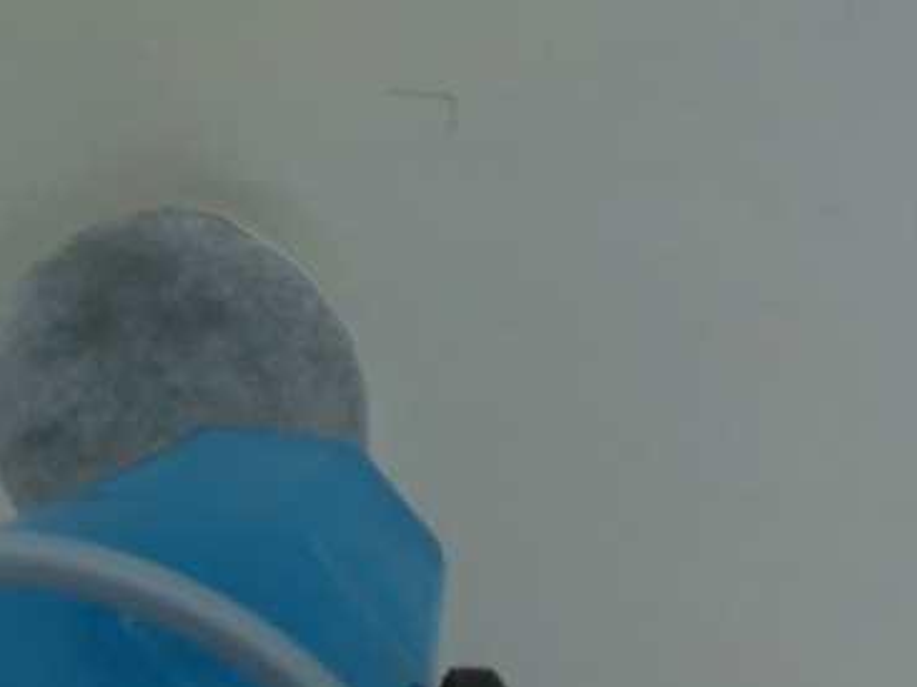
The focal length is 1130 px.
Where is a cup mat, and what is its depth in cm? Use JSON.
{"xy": [171, 352], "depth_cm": 24.5}
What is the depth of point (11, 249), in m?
0.247
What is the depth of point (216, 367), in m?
0.246
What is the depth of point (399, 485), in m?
0.250
